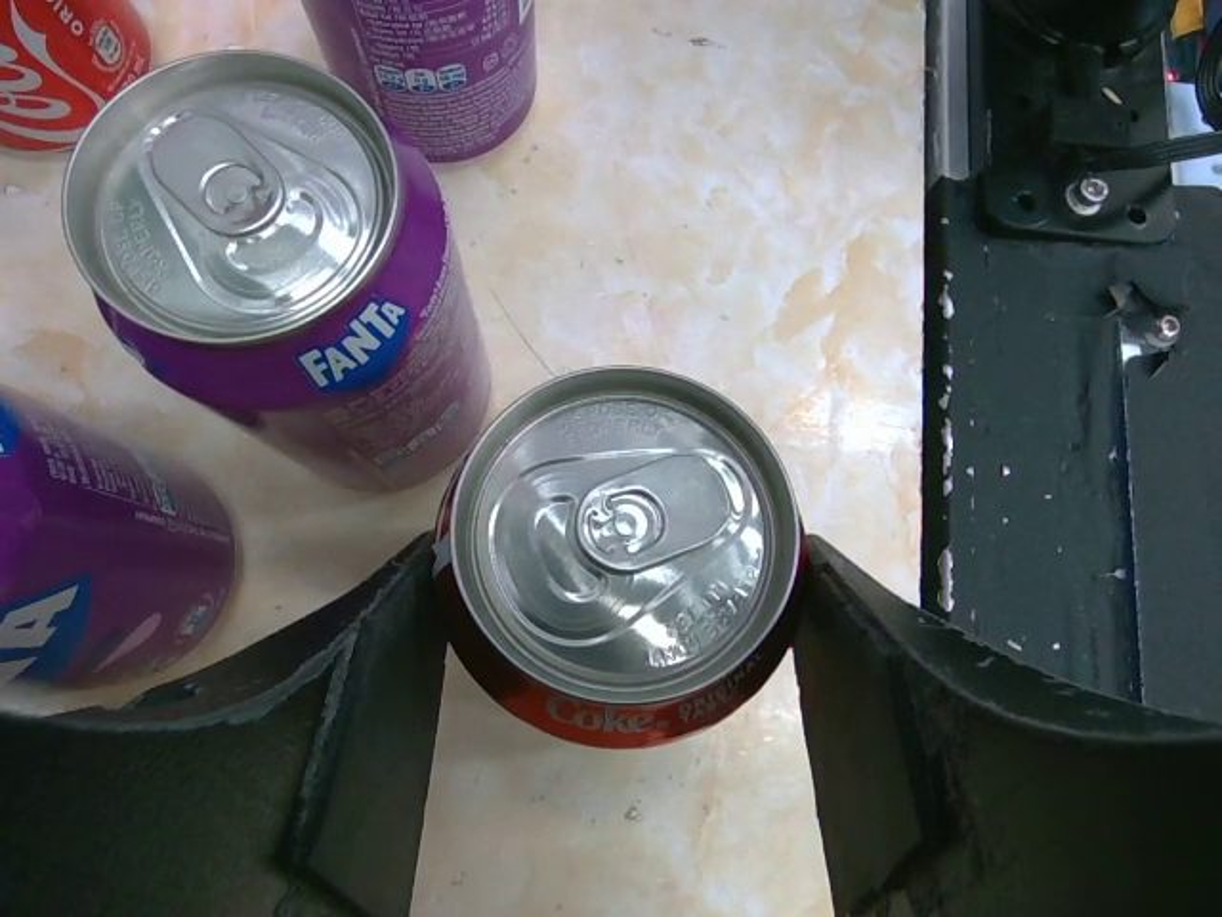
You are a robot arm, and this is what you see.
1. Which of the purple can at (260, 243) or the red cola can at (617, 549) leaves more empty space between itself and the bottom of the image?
the purple can
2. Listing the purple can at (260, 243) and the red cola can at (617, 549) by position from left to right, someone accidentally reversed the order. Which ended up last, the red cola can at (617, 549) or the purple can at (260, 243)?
the purple can
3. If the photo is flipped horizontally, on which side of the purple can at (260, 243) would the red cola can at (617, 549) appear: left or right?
left
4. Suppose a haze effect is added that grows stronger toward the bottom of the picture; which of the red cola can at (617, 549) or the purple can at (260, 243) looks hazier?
the red cola can
